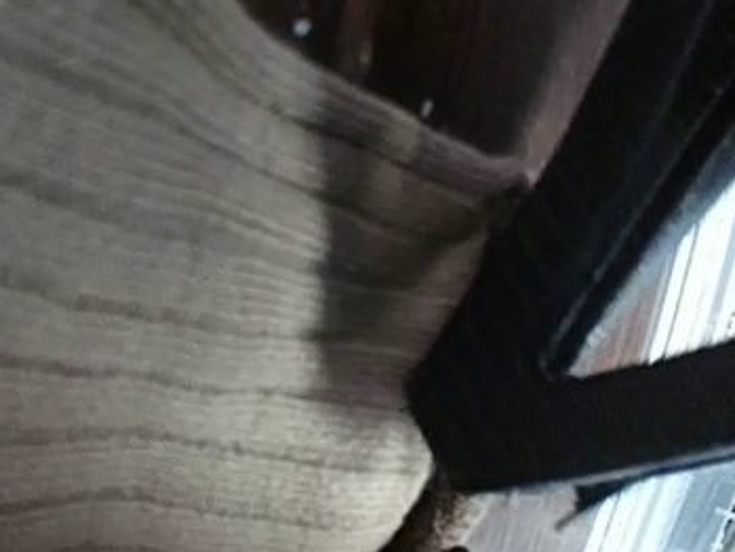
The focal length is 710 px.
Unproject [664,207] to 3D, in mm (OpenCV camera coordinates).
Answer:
(34, -7, 76)

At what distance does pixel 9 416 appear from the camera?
53 millimetres

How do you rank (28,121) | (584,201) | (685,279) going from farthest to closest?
1. (685,279)
2. (584,201)
3. (28,121)

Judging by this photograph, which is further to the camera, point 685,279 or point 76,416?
point 685,279

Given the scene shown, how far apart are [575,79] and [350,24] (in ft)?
0.174

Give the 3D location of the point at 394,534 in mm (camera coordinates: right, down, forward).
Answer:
(3, 35, 91)

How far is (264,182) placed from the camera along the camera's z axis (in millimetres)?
65

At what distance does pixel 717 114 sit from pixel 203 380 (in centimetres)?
6.4

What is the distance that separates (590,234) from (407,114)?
0.079 ft

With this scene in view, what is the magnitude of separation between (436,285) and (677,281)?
0.430ft

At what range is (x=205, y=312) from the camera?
0.065 meters

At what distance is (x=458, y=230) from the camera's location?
3.39 inches

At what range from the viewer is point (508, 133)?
97mm

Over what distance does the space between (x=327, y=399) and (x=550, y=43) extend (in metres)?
0.061

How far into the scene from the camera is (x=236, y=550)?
0.246 ft

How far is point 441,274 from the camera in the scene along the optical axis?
0.281ft

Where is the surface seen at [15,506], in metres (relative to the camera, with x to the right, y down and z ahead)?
(-0.031, 0.021, 0.055)

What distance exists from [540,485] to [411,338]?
0.024m

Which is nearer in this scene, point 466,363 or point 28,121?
point 28,121

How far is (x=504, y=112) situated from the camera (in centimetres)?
9.4

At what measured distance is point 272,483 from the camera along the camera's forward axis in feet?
0.249

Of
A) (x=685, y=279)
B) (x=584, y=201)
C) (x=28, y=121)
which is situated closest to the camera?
(x=28, y=121)

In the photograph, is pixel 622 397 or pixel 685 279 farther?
pixel 685 279
